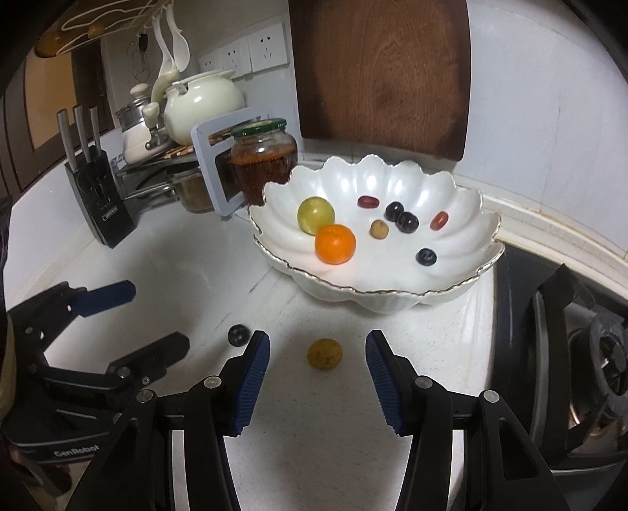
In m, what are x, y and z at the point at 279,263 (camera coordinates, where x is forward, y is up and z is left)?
(0.200, 0.005, 0.031)

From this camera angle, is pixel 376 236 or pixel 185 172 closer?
pixel 376 236

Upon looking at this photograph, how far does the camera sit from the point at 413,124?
0.272 meters

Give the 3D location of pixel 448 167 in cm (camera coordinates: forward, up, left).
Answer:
(31.4, 16.0, -20.4)

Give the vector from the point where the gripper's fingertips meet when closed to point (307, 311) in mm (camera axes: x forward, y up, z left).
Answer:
(107, -4, 10)

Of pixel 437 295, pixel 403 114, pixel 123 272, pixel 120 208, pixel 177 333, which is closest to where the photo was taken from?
pixel 177 333

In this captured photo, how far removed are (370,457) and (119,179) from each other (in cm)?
72.6

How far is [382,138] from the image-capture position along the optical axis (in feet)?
1.023

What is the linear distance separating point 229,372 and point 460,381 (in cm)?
18.1

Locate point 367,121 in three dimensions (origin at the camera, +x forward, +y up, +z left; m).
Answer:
(0.305, 0.219, -0.075)

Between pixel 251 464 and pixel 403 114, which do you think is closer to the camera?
pixel 251 464

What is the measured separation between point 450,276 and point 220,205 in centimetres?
33.8

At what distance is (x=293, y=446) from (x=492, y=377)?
6.87 inches

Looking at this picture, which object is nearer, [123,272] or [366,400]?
[366,400]

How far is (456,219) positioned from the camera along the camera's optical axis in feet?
0.913

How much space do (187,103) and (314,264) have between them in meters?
0.346

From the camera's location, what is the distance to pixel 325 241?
0.832 feet

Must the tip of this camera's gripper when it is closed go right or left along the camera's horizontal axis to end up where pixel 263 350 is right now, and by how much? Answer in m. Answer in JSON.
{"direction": "left", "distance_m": 0.026}

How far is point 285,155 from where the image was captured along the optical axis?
312 millimetres

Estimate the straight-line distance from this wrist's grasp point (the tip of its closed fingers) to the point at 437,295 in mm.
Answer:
93

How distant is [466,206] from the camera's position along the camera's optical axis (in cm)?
26.7

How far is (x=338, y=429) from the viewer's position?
0.495 feet

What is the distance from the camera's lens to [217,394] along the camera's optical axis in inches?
2.75

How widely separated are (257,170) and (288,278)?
162 millimetres

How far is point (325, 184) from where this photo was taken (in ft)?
1.145

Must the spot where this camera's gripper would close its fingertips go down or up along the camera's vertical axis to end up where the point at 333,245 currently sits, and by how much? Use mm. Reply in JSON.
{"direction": "up", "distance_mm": 62}

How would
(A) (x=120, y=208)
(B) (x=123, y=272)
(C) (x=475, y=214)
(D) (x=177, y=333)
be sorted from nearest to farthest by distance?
(D) (x=177, y=333)
(C) (x=475, y=214)
(B) (x=123, y=272)
(A) (x=120, y=208)
